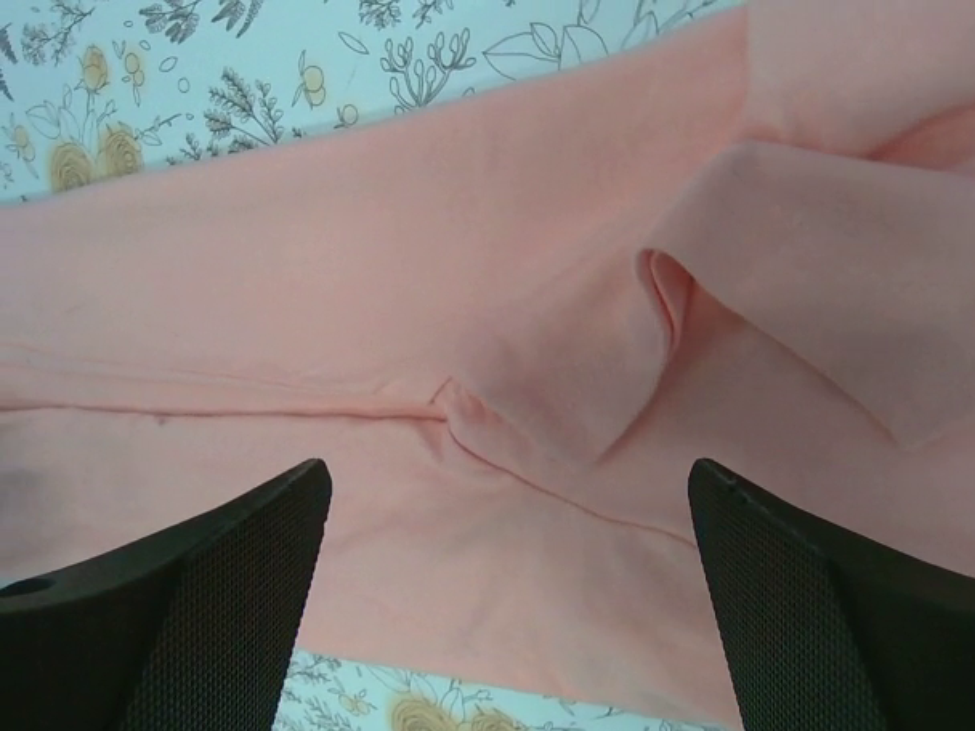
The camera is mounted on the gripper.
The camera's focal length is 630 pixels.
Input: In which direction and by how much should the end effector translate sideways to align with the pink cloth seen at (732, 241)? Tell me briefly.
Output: 59 millimetres right, approximately.
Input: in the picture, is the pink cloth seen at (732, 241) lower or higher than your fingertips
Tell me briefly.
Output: In the picture, the pink cloth seen at (732, 241) appears higher than the fingertips.
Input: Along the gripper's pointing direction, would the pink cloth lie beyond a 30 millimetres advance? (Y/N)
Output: Y
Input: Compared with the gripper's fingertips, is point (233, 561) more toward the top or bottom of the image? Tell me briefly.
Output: Point (233, 561) is nearer the bottom of the image than the gripper's fingertips.
